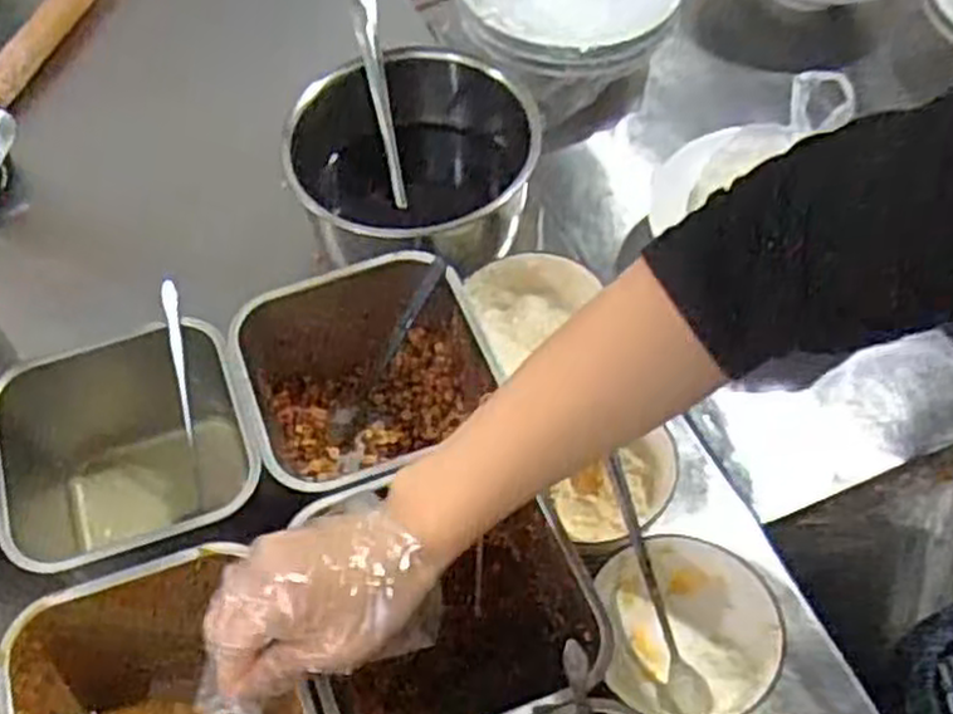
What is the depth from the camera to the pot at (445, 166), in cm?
75.0
